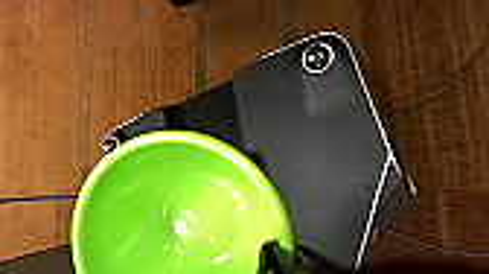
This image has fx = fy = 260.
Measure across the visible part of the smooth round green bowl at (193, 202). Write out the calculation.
True size ≈ 10.4 cm
Edge pixels: (77, 202), (280, 202)
Size in the image = 280 - 77 = 203 px
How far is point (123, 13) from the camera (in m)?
1.065
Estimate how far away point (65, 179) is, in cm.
113.4
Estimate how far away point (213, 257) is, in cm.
15.2
